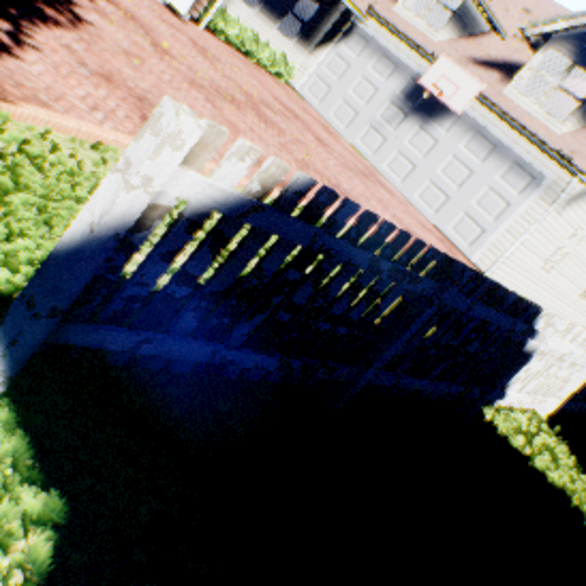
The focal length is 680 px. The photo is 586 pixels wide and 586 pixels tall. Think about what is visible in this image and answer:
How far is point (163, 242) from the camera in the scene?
9.20ft

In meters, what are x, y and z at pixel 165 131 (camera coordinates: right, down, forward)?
(-0.43, -0.55, 2.30)

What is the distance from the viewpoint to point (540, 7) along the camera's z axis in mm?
23016

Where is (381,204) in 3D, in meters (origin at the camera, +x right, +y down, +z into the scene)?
(2.08, -2.09, 15.87)

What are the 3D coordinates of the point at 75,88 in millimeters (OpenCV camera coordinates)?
(-2570, -2435, 8067)

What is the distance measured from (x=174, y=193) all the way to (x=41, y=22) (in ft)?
26.3

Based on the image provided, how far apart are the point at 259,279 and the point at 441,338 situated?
2.39m

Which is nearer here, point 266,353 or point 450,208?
point 266,353

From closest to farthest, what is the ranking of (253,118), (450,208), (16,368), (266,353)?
(16,368), (266,353), (253,118), (450,208)

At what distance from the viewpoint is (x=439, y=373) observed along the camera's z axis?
5.93m

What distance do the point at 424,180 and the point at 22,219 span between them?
1557 cm

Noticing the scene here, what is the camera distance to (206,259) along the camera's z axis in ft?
9.96

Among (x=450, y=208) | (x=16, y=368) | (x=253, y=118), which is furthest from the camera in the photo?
(x=450, y=208)

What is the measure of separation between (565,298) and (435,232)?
6.88m

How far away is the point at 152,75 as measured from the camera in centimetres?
1067

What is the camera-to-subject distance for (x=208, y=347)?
3.47 metres

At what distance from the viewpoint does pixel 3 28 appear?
811 centimetres

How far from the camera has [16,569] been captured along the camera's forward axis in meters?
2.34

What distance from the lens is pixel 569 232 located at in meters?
18.8

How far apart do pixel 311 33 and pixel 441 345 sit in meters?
18.9

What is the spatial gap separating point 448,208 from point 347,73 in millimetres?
5998

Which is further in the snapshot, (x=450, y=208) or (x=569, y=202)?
(x=450, y=208)
